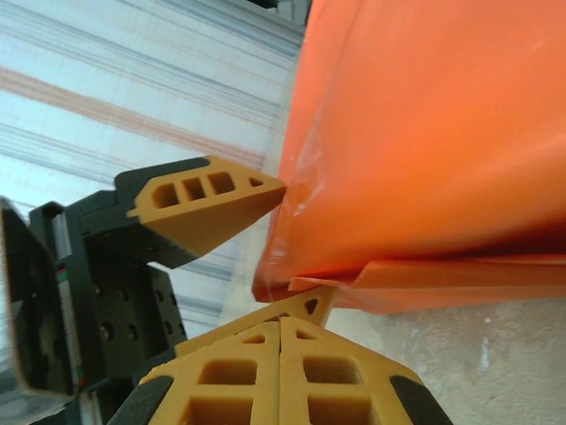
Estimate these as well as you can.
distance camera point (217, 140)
The camera is 66.3 cm from point (217, 140).

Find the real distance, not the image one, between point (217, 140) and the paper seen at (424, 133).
62.7 cm or so.

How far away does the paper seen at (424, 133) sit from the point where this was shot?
The camera is 6.5 cm from the paper seen at (424, 133).

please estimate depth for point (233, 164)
I'd say 15.3 cm.

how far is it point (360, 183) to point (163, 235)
9.7 cm

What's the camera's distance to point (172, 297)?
Looks like 17.7 cm.

